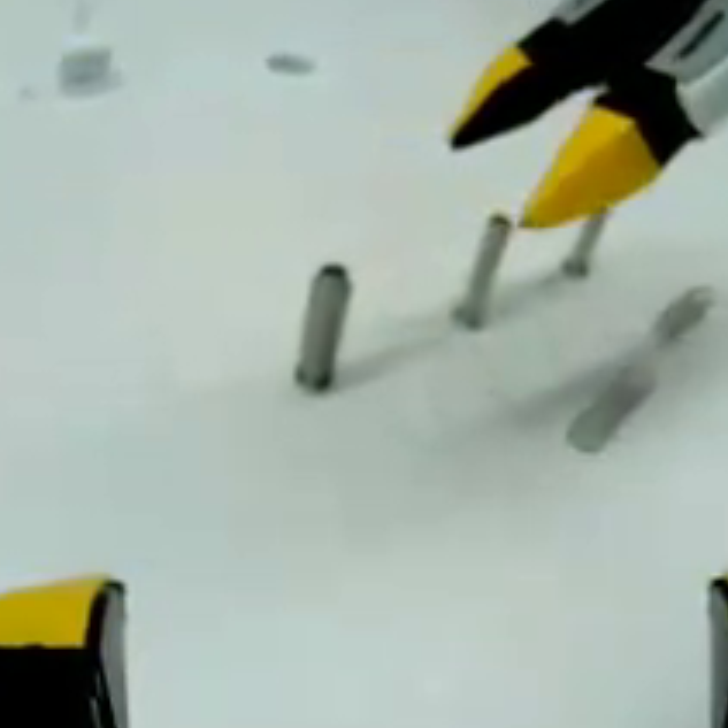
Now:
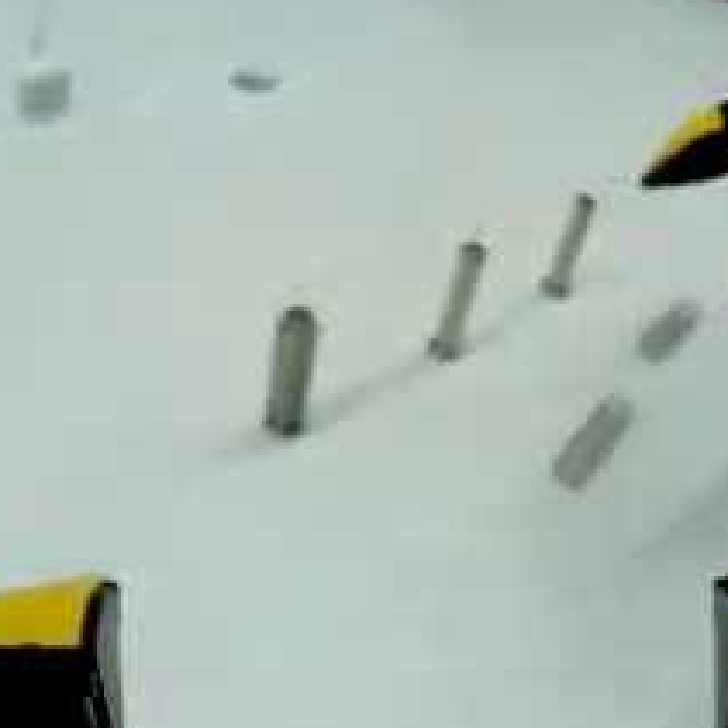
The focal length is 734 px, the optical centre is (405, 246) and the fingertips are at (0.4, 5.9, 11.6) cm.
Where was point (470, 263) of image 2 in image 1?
[497, 235]
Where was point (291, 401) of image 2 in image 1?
[322, 359]
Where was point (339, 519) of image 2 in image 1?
[360, 483]
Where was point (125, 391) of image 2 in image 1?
[159, 348]
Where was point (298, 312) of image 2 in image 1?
[333, 269]
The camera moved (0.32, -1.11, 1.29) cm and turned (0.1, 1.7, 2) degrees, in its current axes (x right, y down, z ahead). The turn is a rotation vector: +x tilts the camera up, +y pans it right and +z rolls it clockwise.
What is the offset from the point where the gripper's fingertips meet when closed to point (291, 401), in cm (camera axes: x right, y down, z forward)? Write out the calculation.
In image 1: (322, 359)
Lens distortion: small
With the camera's turn undone = (322, 359) rotated by (-0.1, -1.7, -2) degrees = (304, 364)
Shift in y = 364 - 401 = -37 px
Pixels from centre = 364 - 246 = 118 px
Depth = (focal length * move down - pixels from centre * move ahead) / shift = (734 * (-1.11) - 118 * 1.29) / (-37) = (-814.74 - 152.22) / (-37) = -966.96 / (-37) = 26.1 cm
Right of the camera ~ -4.2 cm
Down from the camera ~ 5.7 cm
Offset = (right, down, depth) - fingertips = (-4.2, 5.7, 26.1) - (0.4, 5.9, 11.6) = (-4.6, -0.2, 14.5) cm
Would closing now pinch that exact spot? no
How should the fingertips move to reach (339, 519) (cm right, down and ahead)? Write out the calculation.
In image 1: (360, 483)
Lens distortion: too large to triangulate
Depth ~ 24.9 cm
Right of the camera ~ -2.3 cm
Down from the camera ~ 9.8 cm
Offset = (right, down, depth) - fingertips = (-2.3, 9.8, 24.9) - (0.4, 5.9, 11.6) = (-2.7, 3.9, 13.3) cm
Would closing now pinch that exact spot? no
